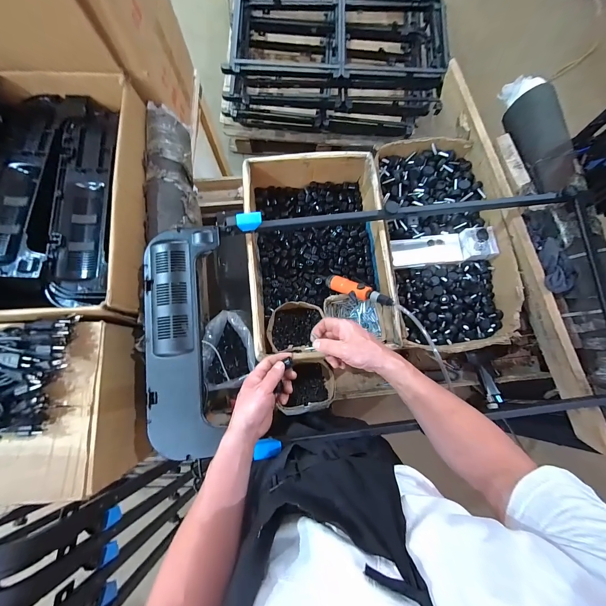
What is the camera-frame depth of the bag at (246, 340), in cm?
68.0
